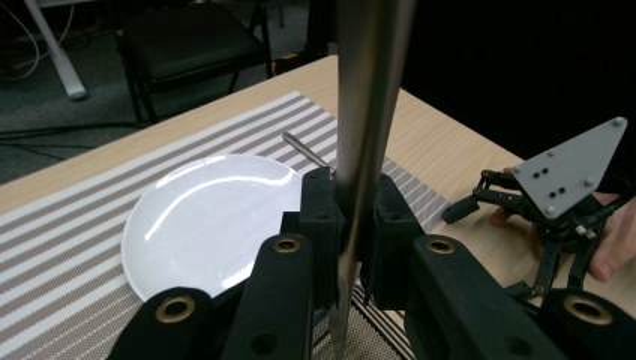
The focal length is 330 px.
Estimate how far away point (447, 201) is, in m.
0.394
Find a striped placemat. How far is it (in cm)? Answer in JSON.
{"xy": [69, 300], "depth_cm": 28.3}
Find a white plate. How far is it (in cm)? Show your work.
Location: (206, 215)
Opposite edges: (148, 297), (255, 156)
Apparent size = sqrt((255 - 148)**2 + (297 - 156)**2) = 177 px
Physical size ~ 18.5 cm
Distance from the camera = focal length * physical size / apparent size = 330 * 18.5 / 177 = 34.5 cm
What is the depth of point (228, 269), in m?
0.309
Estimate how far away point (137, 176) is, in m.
0.381
